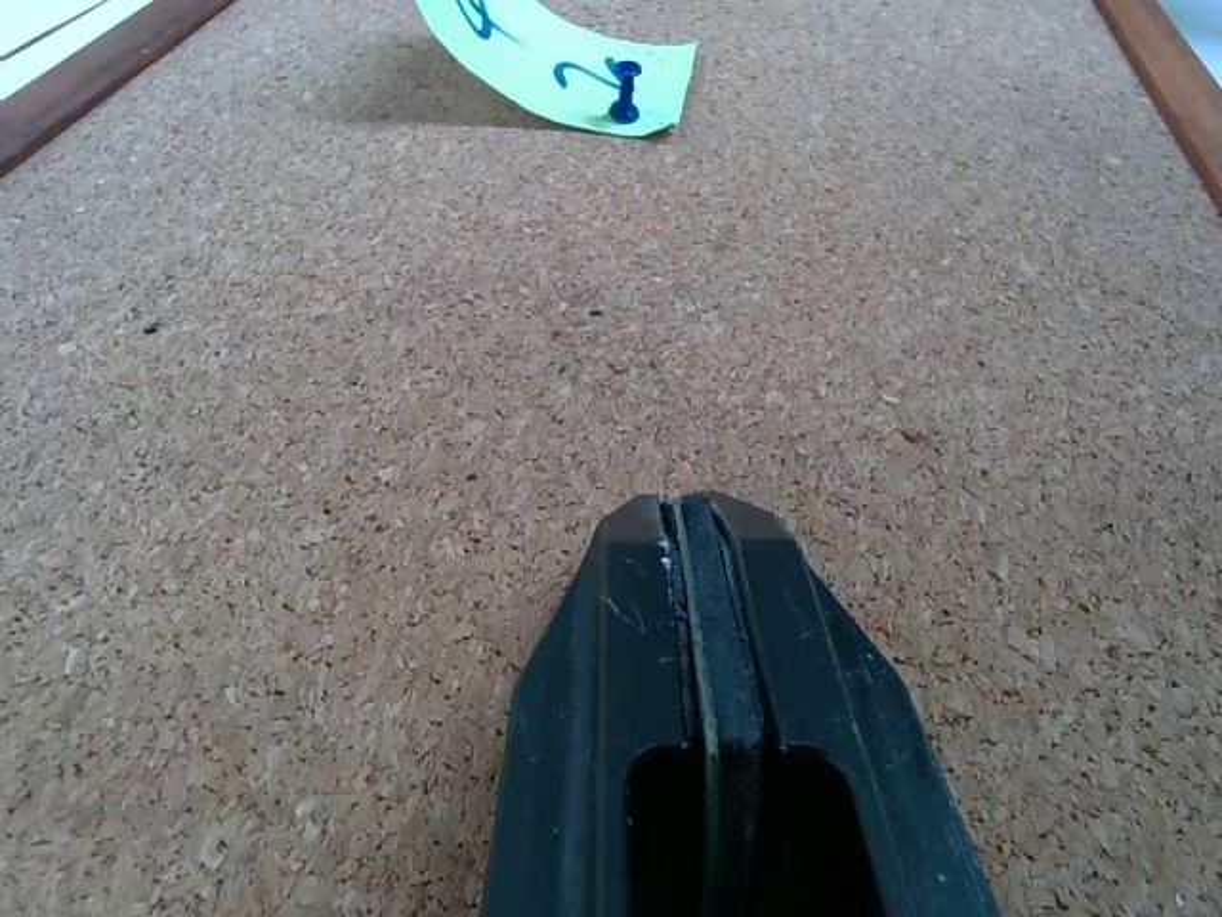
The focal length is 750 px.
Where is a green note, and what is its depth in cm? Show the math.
Pixel: (545, 62)
Endpoints: (434, 32), (683, 97)
Apparent size = √((683 − 434)² + (97 − 32)²) = 257 px
Real size ≈ 6.3 cm
Distance from the camera = focal length × real size ÷ apparent size = 750 × 6.3 ÷ 257 = 18.4 cm
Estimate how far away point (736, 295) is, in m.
0.142
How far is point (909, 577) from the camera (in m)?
0.104
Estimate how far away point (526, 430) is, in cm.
11.9
